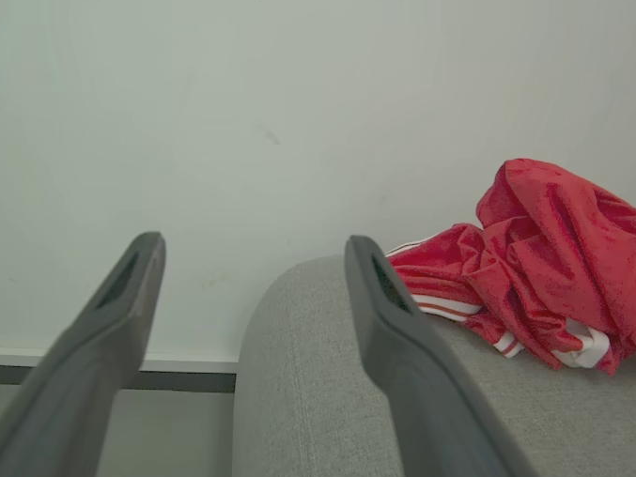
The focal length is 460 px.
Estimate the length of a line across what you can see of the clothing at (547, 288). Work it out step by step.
Real size ≈ 13.7 cm
Edges: (511, 356), (601, 189)
Size in pixels = √((601 - 511)² + (356 - 189)²) = 190 px
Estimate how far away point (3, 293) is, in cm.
67.3
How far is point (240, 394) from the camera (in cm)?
44.5
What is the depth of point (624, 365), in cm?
31.0
